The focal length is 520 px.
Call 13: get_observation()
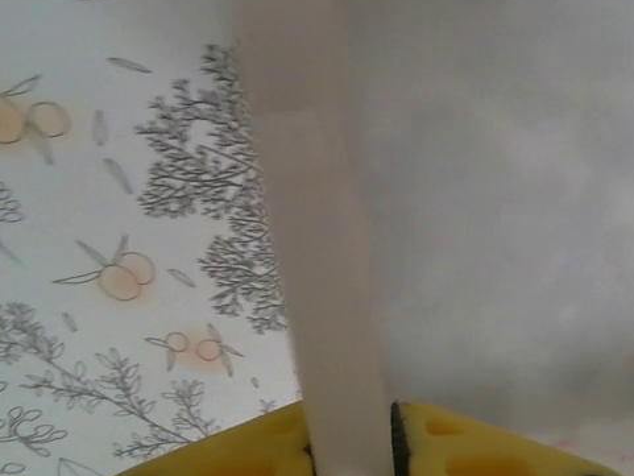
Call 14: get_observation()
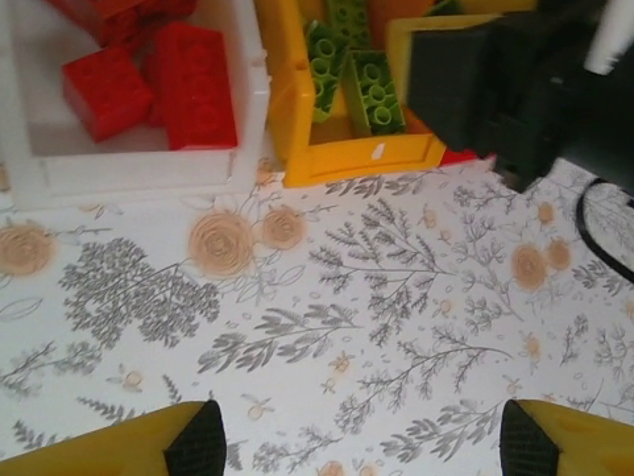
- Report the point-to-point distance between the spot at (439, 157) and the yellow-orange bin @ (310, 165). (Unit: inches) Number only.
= 4
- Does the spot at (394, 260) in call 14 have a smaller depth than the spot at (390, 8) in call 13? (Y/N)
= N.
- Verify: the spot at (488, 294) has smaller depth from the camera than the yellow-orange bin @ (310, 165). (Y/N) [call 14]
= N.
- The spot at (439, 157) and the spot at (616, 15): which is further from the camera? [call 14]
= spot at (439, 157)
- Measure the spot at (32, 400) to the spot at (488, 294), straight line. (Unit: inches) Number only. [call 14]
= 12
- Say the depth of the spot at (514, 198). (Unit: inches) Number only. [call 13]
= 6
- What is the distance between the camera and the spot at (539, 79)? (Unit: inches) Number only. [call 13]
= 5
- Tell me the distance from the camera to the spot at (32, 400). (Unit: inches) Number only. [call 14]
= 11
